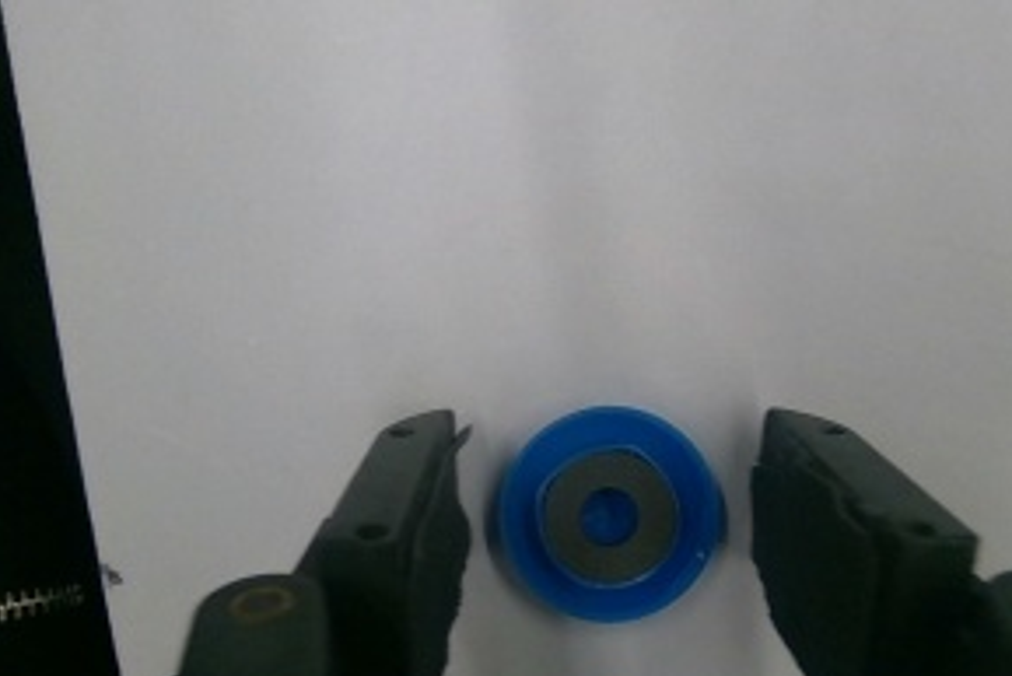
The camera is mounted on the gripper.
[INFO] the blue disc real width: 2.9 centimeters.
[INFO] the blue disc depth: 10.3 centimeters.
